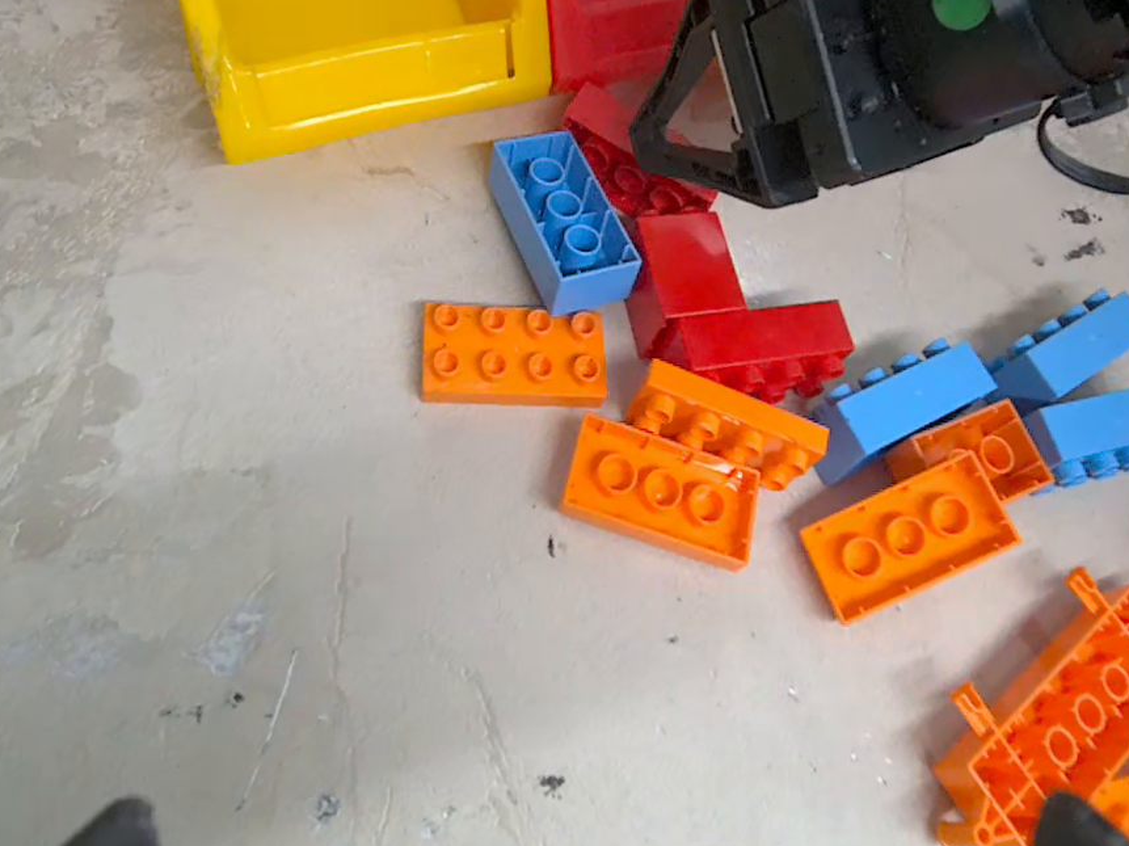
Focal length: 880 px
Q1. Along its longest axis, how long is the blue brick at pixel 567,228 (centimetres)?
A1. Roughly 7.2 centimeters at its longest.

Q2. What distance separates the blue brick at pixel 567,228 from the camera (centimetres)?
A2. I'd estimate 31.8 centimeters.

